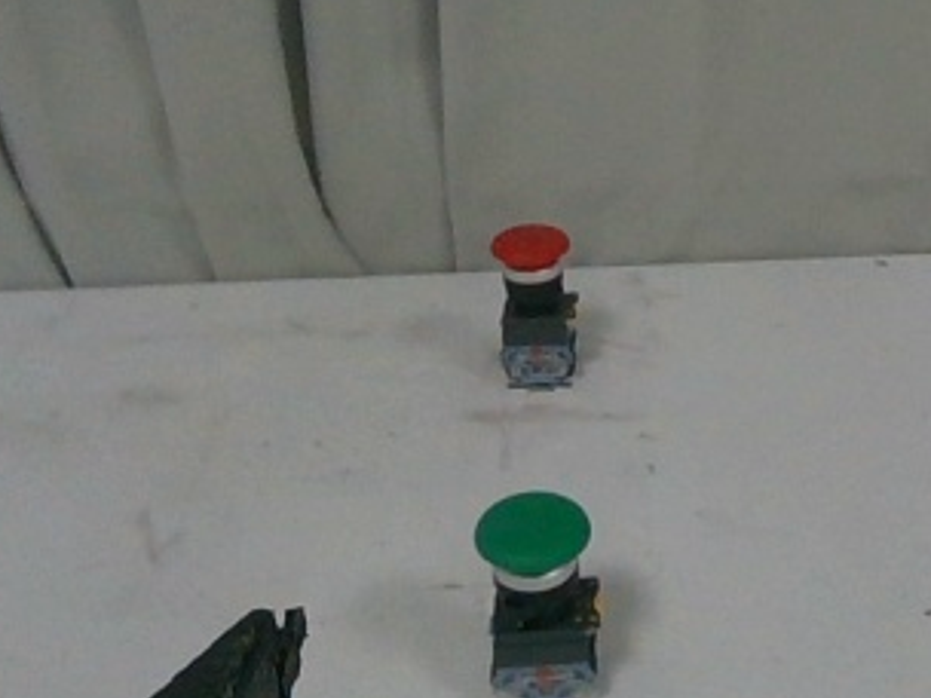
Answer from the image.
A rangefinder aimed at the green button at (x=534, y=534) accidentally measured the red-capped button at (x=528, y=249) instead. Is the resulting reading for the green button at (x=534, y=534) too low or too high?
A) too low
B) too high
B)
If the camera may only move in a straight line, which of the red-capped button at (x=528, y=249) or the green button at (x=534, y=534) is the longer trip to bump?
A) the green button
B) the red-capped button
B)
